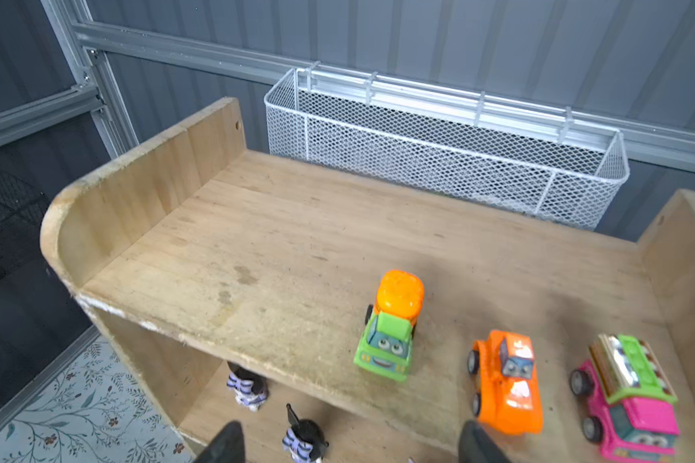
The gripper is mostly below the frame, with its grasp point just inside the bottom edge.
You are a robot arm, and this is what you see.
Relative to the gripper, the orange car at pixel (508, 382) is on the right.
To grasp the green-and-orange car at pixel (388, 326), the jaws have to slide right.
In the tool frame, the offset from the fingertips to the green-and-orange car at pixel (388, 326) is 20 mm to the right, 26 mm down and 78 mm forward.
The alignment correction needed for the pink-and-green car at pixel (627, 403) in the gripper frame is 128 mm to the right and 42 mm down.
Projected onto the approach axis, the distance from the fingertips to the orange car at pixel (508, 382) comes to 54 mm.
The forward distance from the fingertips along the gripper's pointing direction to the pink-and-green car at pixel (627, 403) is 44 mm.
